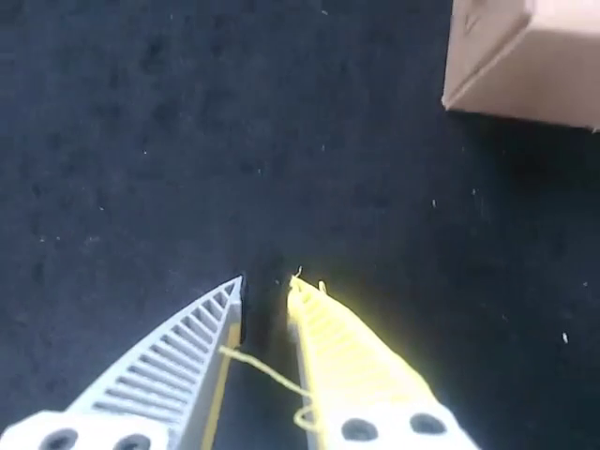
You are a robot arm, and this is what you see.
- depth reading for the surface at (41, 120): 138 mm
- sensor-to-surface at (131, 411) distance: 78 mm
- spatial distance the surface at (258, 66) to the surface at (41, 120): 72 mm
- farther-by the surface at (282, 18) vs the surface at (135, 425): 71 mm
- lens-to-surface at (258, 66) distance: 141 mm
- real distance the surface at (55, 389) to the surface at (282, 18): 138 mm
